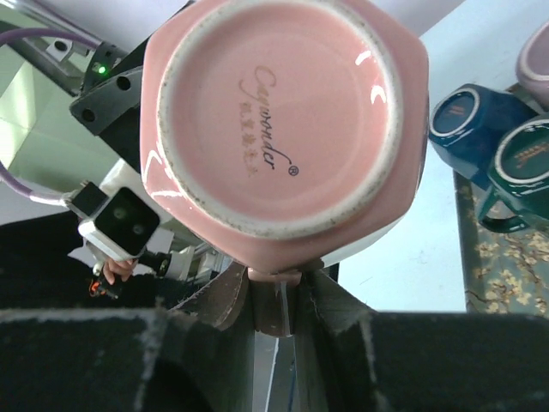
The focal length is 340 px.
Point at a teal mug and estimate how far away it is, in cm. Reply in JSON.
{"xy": [519, 169], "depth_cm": 22.7}
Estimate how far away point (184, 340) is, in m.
0.036
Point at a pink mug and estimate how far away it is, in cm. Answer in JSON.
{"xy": [285, 107], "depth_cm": 6.6}
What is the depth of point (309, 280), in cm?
9.7
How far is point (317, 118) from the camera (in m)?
0.066
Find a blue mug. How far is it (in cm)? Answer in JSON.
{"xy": [472, 120], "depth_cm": 27.6}
